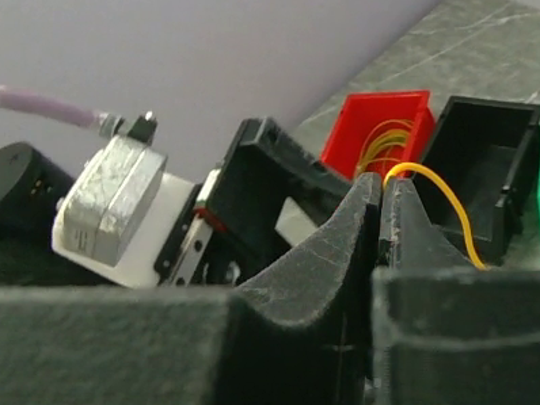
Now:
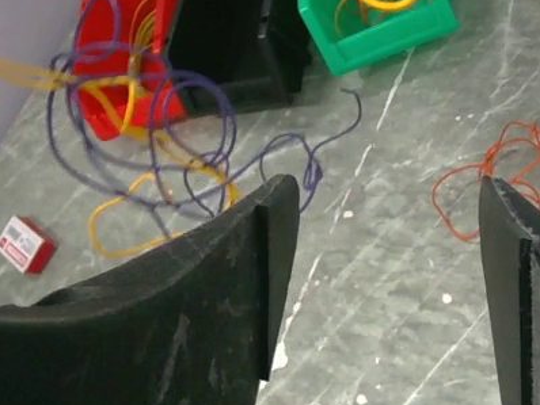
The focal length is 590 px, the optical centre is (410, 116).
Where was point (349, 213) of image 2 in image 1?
hidden
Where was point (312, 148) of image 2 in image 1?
hidden
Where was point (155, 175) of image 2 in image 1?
hidden
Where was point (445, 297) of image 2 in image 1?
out of view
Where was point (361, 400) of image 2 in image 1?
out of view
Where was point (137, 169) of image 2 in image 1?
hidden
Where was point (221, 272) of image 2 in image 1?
on the gripper
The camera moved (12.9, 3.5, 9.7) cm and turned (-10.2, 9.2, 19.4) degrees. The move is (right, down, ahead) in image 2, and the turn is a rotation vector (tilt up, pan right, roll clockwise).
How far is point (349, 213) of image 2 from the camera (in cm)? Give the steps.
Same point in image 1: hidden, so can't triangulate
Estimated depth ~ 49.3 cm
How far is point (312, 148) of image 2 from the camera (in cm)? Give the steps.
Same point in image 1: hidden, so can't triangulate
Estimated depth ~ 53.5 cm
